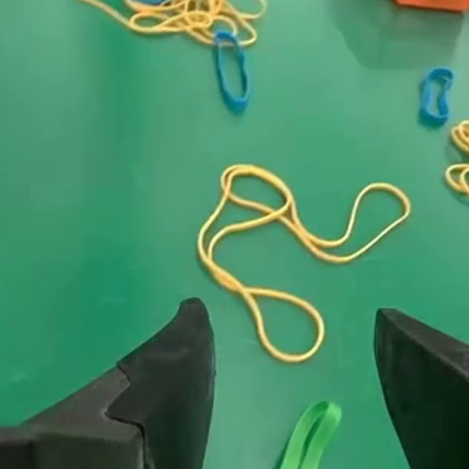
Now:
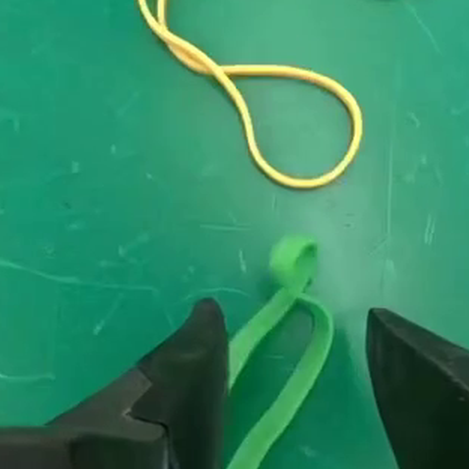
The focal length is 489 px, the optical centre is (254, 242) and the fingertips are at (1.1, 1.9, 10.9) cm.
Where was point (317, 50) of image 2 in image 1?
[297, 287]
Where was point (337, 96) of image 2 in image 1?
[308, 312]
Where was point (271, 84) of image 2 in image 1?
[270, 302]
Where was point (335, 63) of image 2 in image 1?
[307, 295]
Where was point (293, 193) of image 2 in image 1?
[283, 366]
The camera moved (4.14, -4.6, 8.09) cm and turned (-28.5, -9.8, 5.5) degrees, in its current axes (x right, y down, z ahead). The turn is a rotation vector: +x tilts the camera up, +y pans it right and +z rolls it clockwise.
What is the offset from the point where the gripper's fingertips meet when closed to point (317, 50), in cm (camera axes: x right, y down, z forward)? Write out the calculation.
Match in image 1: (297, 287)
Lens distortion: small
Corrected for the turn = (297, 287) rotated by (28.5, 9.8, -5.5) degrees = (385, 19)
Disparity in x = 385 - 317 = 68 px
Pixels from centre = 385 - 254 = 131 px
Depth = (focal length * move right - pixels from centre * move ahead) / disparity = (489 * 4.14 - 131 * 8.09) / 68 = (2024.46 - 1059.79) / 68 = 964.67 / 68 = 14.2 cm
Right of the camera = (x - centre x) * depth / focal length = (317 - 254) * 14.2 / 489 = 1.8 cm
Down from the camera = (y - centre y) * depth / focal length = (50 - 242) * 14.2 / 489 = -5.6 cm
From the fingertips = (right, down, depth) - fingertips = (1.8, -5.6, 14.2) - (1.1, 1.9, 10.9) = (0.7, -7.5, 3.3) cm
Between the fingers? no
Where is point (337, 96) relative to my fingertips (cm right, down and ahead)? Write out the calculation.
Match in image 1: (308, 312)
Lens distortion: small
Corrected for the turn = (308, 312) rotated by (28.5, 9.8, -5.5) degrees = (397, 48)
Disparity in x = 397 - 337 = 60 px
Pixels from centre = 397 - 254 = 143 px
Depth = (focal length * move right - pixels from centre * move ahead) / disparity = (489 * 4.14 - 143 * 8.09) / 60 = (2024.46 - 1156.87) / 60 = 867.59 / 60 = 14.5 cm
Right of the camera = (x - centre x) * depth / focal length = (337 - 254) * 14.5 / 489 = 2.5 cm
Down from the camera = (y - centre y) * depth / focal length = (96 - 242) * 14.5 / 489 = -4.3 cm
From the fingertips = (right, down, depth) - fingertips = (2.5, -4.3, 14.5) - (1.1, 1.9, 10.9) = (1.4, -6.2, 3.6) cm
Between the fingers? no
